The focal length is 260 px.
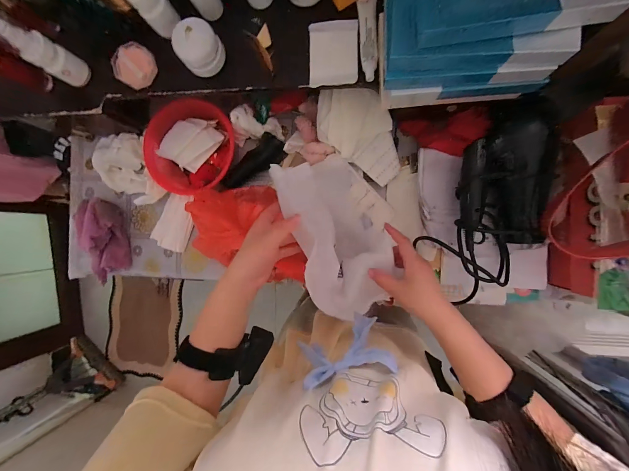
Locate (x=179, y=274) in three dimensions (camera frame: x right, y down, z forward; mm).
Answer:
(-286, 83, 558)

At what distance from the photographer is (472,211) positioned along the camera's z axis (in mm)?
404

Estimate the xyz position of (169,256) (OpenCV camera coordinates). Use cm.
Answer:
(-30.5, 4.4, 55.8)

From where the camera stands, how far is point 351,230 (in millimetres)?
497

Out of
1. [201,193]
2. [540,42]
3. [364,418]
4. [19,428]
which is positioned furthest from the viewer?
[19,428]

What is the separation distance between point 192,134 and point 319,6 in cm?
29.9

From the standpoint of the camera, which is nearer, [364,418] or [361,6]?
[364,418]

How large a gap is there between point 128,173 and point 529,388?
0.889 metres

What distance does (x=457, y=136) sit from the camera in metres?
0.438

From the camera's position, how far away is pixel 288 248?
39.4 cm

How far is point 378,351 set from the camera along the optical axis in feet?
0.917

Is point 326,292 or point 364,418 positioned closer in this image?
point 364,418

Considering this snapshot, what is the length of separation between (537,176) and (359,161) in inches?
10.23

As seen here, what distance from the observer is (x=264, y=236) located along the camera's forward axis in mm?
330

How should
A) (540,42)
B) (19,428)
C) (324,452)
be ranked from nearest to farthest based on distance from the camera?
1. (324,452)
2. (540,42)
3. (19,428)

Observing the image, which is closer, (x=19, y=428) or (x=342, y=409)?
(x=342, y=409)

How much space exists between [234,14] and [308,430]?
0.547 m

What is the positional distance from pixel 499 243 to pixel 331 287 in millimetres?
298

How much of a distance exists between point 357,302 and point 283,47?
1.414 feet

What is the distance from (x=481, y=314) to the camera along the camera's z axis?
25.37 inches

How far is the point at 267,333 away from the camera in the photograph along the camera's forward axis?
0.367 meters

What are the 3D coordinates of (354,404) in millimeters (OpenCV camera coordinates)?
(33, 138, 216)

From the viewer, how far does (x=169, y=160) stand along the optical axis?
0.494 m
